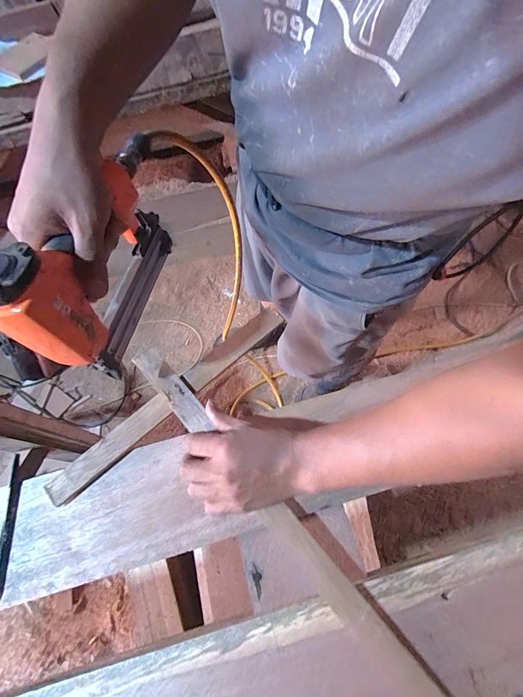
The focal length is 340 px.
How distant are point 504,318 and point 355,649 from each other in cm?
135.6

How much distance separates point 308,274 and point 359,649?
16.57 inches

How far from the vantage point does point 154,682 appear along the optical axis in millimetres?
340

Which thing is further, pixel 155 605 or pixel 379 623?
pixel 155 605

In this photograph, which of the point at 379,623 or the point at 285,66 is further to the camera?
the point at 379,623

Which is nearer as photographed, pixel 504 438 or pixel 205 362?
pixel 504 438

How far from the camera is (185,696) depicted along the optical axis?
1.093 feet

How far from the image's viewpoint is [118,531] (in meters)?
0.394

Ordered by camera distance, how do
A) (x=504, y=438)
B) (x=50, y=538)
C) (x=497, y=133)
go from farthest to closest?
(x=50, y=538) > (x=504, y=438) > (x=497, y=133)

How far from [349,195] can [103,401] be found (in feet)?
4.017

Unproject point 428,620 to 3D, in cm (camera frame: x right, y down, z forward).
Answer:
(17.3, 28.1, 35.1)

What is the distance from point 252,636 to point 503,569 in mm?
277

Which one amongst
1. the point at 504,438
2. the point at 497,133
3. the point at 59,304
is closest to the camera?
the point at 497,133

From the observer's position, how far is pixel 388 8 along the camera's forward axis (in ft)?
0.489

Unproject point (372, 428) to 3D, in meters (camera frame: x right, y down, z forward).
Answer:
(0.100, 0.073, 0.308)

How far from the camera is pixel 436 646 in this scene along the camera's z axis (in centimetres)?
34.0

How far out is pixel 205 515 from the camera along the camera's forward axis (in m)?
0.396

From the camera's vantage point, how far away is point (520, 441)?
22.5 centimetres

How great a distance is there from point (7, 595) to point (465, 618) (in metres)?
0.487

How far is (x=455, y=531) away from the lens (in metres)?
1.054

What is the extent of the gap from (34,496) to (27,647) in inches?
36.69

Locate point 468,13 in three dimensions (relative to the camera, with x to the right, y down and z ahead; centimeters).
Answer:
(8.1, -13.1, 13.3)

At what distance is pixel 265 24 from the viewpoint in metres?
0.214
